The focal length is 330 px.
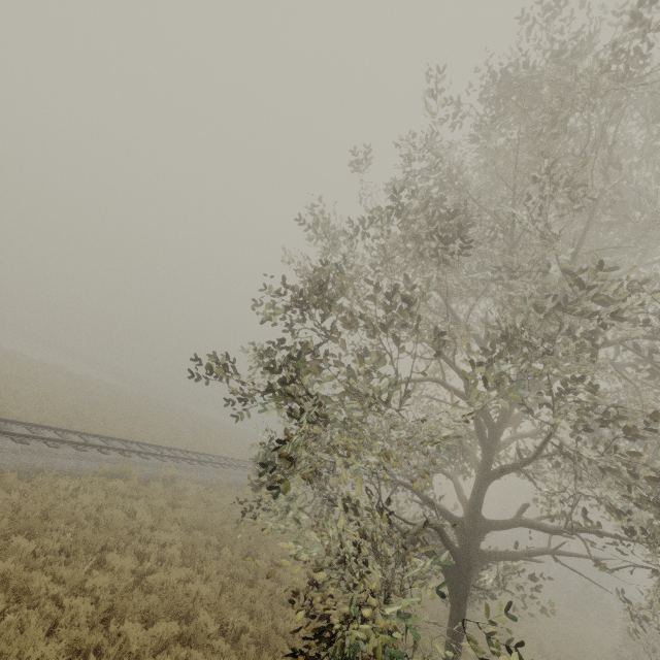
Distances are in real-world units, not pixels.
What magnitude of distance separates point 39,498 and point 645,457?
14.0 meters

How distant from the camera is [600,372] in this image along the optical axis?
5.73 meters

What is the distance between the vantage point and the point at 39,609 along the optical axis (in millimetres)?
6102

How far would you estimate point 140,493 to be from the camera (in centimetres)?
1280

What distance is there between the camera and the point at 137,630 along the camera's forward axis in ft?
21.1

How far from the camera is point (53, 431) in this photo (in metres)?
14.1

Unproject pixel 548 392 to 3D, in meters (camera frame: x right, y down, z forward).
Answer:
(3.50, 1.00, 5.29)

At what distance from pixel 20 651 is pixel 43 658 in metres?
0.39

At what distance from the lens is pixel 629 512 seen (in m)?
5.93

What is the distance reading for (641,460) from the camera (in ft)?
19.4

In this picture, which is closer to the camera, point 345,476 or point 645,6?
point 345,476

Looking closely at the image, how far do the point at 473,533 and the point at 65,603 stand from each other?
29.9ft

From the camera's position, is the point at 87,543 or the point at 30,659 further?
the point at 87,543

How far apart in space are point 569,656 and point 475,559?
13.2 metres

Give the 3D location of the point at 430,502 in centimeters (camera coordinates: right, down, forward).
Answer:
(289, 496, 948)

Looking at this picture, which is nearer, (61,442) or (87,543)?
(87,543)

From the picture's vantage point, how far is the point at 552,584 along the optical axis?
34219 millimetres

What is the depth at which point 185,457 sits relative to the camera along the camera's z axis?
18.7 metres

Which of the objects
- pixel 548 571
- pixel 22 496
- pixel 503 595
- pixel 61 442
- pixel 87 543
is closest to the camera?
pixel 87 543

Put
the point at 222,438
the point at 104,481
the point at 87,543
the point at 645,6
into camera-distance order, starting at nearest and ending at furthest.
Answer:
1. the point at 645,6
2. the point at 87,543
3. the point at 104,481
4. the point at 222,438
